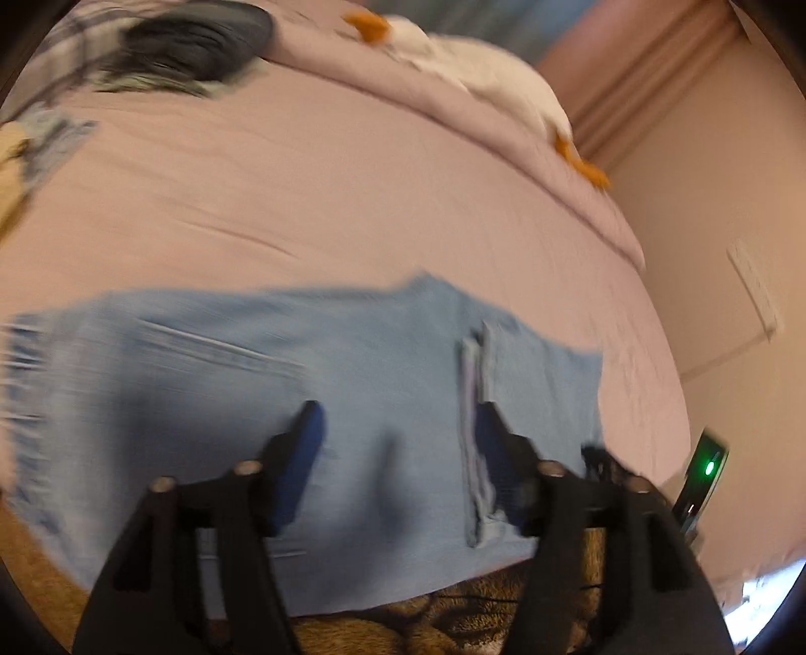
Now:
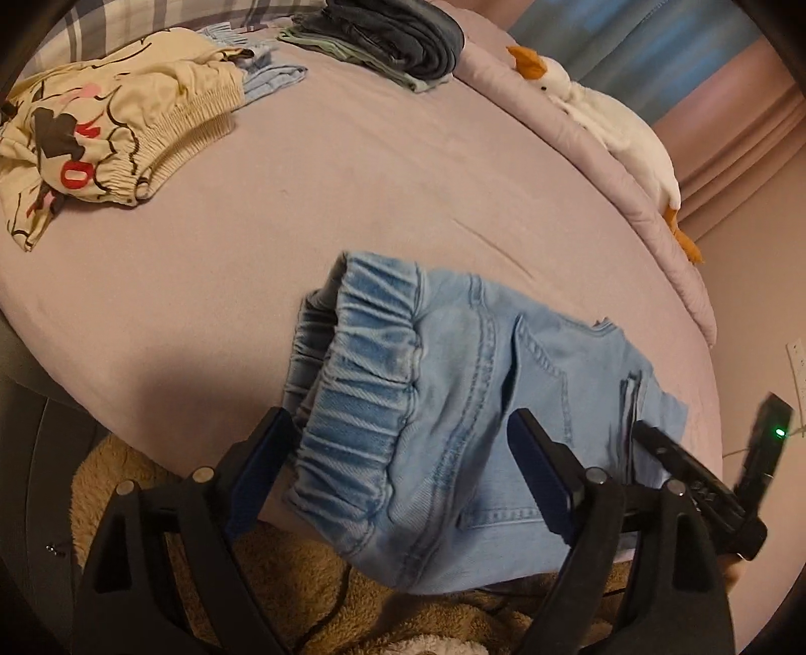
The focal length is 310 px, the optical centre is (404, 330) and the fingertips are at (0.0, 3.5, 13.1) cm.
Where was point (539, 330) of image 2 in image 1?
[222, 323]
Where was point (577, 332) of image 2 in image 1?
[336, 305]
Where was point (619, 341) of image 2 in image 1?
[446, 296]
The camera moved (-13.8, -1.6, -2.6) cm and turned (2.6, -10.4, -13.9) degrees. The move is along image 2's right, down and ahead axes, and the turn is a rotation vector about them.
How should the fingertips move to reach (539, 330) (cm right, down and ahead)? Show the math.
Same point in image 1: (222, 323)
Lens distortion: too large to triangulate
Depth by eye ≈ 17.7 cm
Right of the camera ≈ 8.3 cm
Down from the camera ≈ 0.0 cm
From the fingertips = (right, down, depth) - fingertips = (8.3, 0.0, 17.7) - (0.0, 3.5, 13.1) = (8.3, -3.5, 4.6) cm
Between the fingers? no
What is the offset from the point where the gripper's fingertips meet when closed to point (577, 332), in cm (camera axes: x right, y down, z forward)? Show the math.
Same point in image 1: (336, 305)
Lens distortion: too large to triangulate
Depth by eye ≈ 21.0 cm
Right of the camera ≈ 13.1 cm
Down from the camera ≈ 0.1 cm
From the fingertips = (right, down, depth) - fingertips = (13.1, 0.1, 21.0) - (0.0, 3.5, 13.1) = (13.1, -3.4, 7.9) cm
Between the fingers? no
